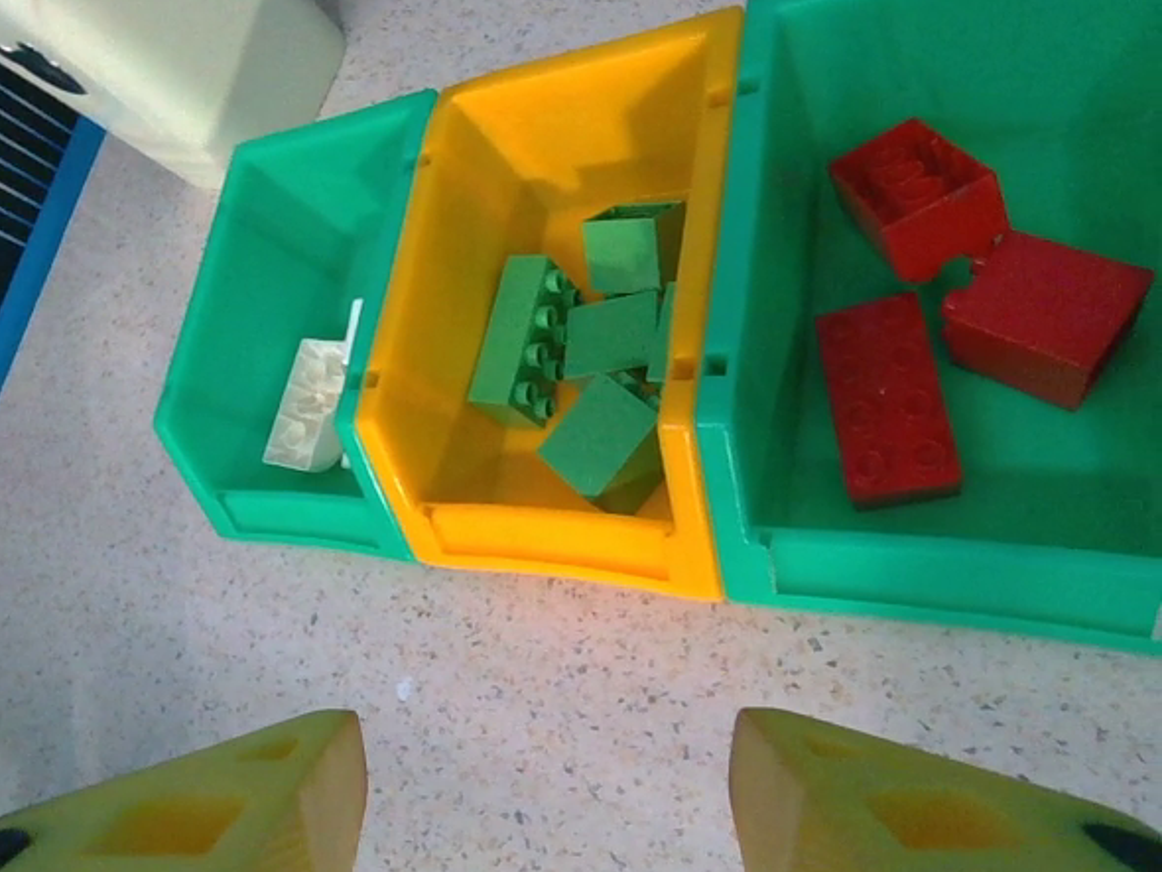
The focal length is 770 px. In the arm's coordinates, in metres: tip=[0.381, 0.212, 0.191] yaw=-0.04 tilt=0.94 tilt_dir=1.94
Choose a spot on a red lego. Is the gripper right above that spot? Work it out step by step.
Red lego: at (897, 445)
Going straight down, the gripper lands at: (820, 759)
Gap right in the picture ≈ 0.039 m
Gap up in the picture ≈ 0.087 m
Picture right, in the arm's axes = (cos(yaw), sin(yaw)) = (cos(-0.04), sin(-0.04)) = (0.999, -0.040)
Picture up, in the arm's axes = (-sin(yaw), cos(yaw)) = (0.040, 0.999)
Move = gap right · picture right + gap up · picture up = 0.039 · (0.999, -0.040) + 0.087 · (0.040, 0.999) = (0.042, 0.085) m
New position = tip + move = (0.381, 0.212) + (0.042, 0.085) = (0.423, 0.297) m
Length of the move = √(0.042² + 0.085²) = 0.095 m
Lined up (within 0.02 m)? 0.095 ≥ 0.02, so no
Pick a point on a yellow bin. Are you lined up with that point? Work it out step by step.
Yellow bin: at (538, 144)
Going straight down, the gripper lands at: (820, 759)
Gap right in the picture ≈ -0.067 m
Gap up in the picture ≈ 0.231 m
Picture right, in the arm's axes = (cos(yaw), sin(yaw)) = (cos(-0.04), sin(-0.04)) = (0.999, -0.040)
Picture up, in the arm's axes = (-sin(yaw), cos(yaw)) = (0.040, 0.999)
Move = gap right · picture right + gap up · picture up = -0.067 · (0.999, -0.040) + 0.231 · (0.040, 0.999) = (-0.058, 0.233) m
New position = tip + move = (0.381, 0.212) + (-0.058, 0.233) = (0.323, 0.445) m
Length of the move = √((-0.058)² + 0.233²) = 0.240 m
Lined up (within 0.02 m)? 0.240 ≥ 0.02, so no
